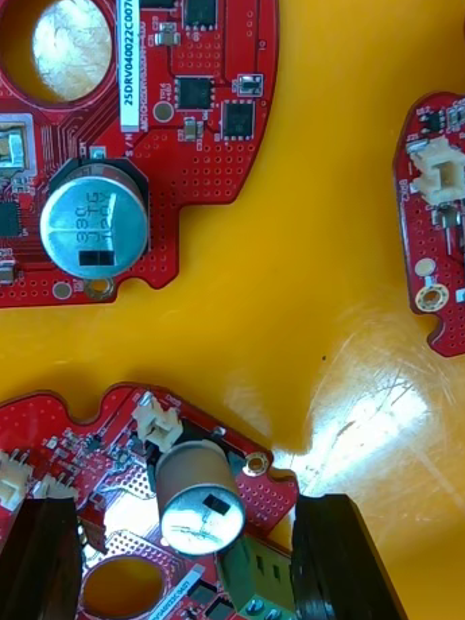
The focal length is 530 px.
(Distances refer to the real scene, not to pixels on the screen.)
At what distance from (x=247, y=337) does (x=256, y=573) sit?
0.166 ft

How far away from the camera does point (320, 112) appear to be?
9.3 centimetres

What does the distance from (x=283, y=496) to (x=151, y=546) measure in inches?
1.23

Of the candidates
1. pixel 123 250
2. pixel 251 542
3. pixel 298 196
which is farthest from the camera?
pixel 251 542

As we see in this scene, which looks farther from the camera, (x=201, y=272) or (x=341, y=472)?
(x=341, y=472)

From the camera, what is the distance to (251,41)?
8.6 centimetres

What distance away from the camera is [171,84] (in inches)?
3.38

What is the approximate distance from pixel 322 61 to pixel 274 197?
2.5 centimetres

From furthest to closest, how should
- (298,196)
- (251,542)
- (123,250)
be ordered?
1. (251,542)
2. (298,196)
3. (123,250)

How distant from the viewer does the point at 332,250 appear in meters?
0.103

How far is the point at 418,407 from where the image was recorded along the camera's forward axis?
0.119 m

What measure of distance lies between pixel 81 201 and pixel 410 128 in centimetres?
5.2

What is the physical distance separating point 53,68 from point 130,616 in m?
0.123

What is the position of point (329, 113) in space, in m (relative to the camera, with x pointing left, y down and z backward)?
(-0.017, -0.035, -0.093)

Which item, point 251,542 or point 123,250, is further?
point 251,542

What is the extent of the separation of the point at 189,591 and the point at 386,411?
0.062 metres

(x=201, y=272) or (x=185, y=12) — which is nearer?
(x=185, y=12)

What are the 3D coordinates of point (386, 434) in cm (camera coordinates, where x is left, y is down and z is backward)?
(-3.3, 2.7, -12.1)

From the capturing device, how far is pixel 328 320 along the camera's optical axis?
0.109 m

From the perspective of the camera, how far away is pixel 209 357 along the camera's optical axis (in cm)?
11.1

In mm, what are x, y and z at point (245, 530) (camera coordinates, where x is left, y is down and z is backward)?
(-3, 50, -125)

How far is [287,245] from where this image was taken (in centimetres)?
10.3

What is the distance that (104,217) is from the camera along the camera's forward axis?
7.6 cm
